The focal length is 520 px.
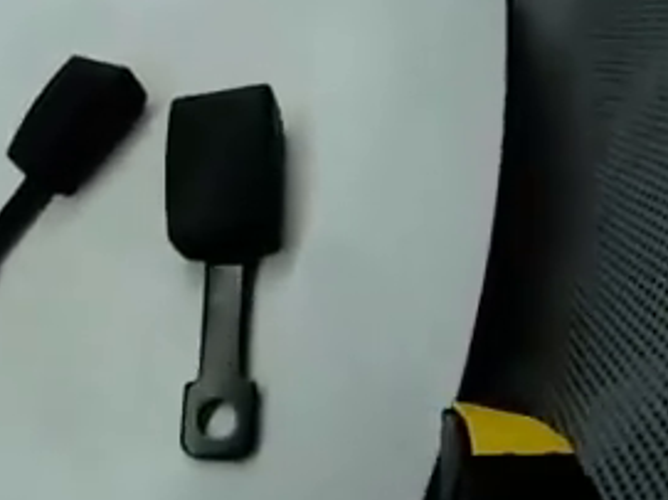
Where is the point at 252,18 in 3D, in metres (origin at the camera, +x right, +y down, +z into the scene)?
(-0.045, -0.141, 0.295)

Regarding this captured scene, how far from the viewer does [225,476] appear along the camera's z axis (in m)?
0.177

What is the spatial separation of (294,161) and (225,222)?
0.056 m

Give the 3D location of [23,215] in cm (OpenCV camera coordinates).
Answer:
(-15.8, -1.4, 23.4)

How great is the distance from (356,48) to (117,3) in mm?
190

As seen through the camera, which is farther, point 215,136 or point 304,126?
point 304,126

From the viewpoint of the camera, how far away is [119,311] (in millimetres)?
211

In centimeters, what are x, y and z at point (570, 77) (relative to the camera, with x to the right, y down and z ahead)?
(11.9, -7.5, 22.6)

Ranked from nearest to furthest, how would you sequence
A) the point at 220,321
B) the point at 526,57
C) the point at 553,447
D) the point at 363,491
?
the point at 553,447
the point at 363,491
the point at 220,321
the point at 526,57

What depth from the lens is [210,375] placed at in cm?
19.1

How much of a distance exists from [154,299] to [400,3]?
0.711 ft

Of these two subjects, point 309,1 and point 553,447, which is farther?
point 309,1

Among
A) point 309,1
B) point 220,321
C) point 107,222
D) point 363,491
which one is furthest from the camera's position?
point 309,1

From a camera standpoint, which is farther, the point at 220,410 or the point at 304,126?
the point at 304,126

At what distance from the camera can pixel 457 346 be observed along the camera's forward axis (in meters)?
0.194

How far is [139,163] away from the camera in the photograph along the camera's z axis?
0.249 metres

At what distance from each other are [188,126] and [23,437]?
0.156 meters

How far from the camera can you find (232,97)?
21.9 cm

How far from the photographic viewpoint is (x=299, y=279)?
0.213 m

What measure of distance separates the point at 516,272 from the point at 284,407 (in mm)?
111

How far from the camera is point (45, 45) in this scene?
1.025ft

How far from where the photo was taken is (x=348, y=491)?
0.567 ft

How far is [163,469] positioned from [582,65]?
9.68 inches
